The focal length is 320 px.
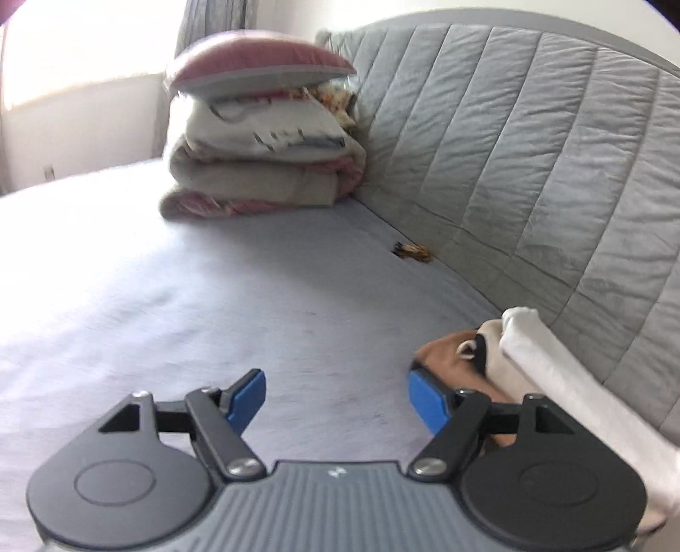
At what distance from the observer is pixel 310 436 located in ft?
1.04

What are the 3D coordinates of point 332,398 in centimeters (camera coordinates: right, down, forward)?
(-0.5, 11.8, 36.5)

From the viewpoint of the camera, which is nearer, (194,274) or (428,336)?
(428,336)

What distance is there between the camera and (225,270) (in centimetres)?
54.5

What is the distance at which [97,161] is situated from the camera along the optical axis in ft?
5.35

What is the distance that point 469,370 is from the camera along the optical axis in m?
0.33

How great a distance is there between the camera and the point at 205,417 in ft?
0.26

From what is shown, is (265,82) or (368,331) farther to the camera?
(265,82)

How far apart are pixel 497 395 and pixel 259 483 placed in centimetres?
30.7

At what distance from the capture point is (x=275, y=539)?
40 mm

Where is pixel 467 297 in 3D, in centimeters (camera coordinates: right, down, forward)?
(24.9, -0.3, 56.9)

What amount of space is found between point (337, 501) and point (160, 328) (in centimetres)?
43.9

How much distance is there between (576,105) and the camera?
377 mm

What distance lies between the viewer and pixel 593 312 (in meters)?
0.40

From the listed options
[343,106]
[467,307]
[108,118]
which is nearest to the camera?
[467,307]

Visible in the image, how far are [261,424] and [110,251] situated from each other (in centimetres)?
51.4

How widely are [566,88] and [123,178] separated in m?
1.36

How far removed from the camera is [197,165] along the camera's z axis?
0.62m

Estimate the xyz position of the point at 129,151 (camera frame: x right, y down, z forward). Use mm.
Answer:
(-1489, -1057, 1741)

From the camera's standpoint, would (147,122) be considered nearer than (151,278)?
No

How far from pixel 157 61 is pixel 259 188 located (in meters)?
1.98

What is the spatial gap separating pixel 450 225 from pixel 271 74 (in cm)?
50.5

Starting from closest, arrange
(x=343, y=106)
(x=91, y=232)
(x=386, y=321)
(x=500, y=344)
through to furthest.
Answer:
(x=500, y=344) < (x=386, y=321) < (x=91, y=232) < (x=343, y=106)
